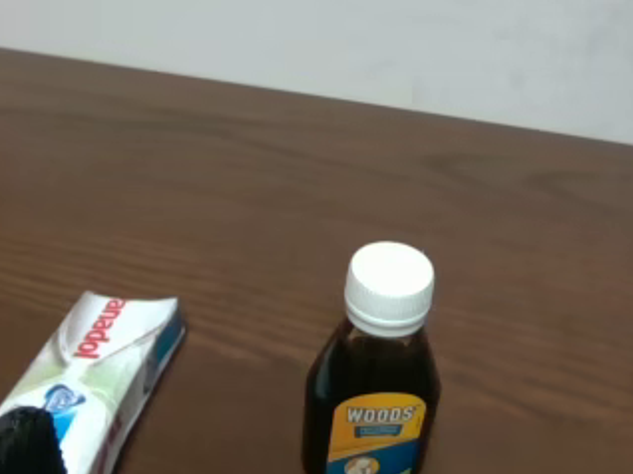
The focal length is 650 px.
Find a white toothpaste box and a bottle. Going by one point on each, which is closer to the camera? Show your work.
White toothpaste box: at (90, 379), depth ≈ 26.9 cm
Bottle: at (373, 387), depth ≈ 23.2 cm
Depths: 23.2 < 26.9
Answer: bottle
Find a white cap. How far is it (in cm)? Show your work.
Pixel: (391, 267)
Edges: (389, 241), (389, 335)
Size in pixels = 335 - 241 = 94 px
Actual size ≈ 3.3 cm
Distance from the camera = focal length × actual size / size in pixels = 650 × 3.3 / 94 = 22.8 cm
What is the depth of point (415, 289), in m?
0.215
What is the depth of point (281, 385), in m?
0.316
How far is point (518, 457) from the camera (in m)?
0.293
